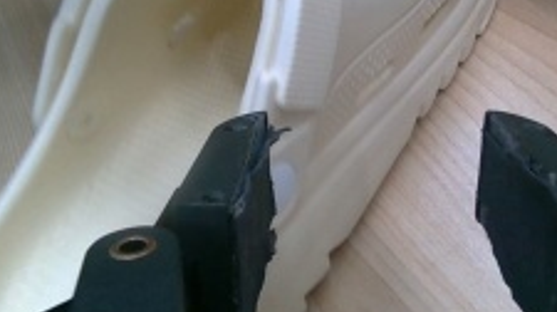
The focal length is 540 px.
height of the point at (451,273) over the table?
~0.0 cm.

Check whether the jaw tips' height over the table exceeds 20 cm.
No.

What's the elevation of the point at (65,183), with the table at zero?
~4.0 cm.

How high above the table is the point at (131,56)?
~5.4 cm.

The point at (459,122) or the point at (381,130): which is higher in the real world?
The point at (381,130).

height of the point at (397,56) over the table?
~3.9 cm.

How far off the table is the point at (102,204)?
~3.1 cm.

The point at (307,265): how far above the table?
~1.8 cm.

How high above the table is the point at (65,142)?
~4.8 cm.

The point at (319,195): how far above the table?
~3.3 cm.

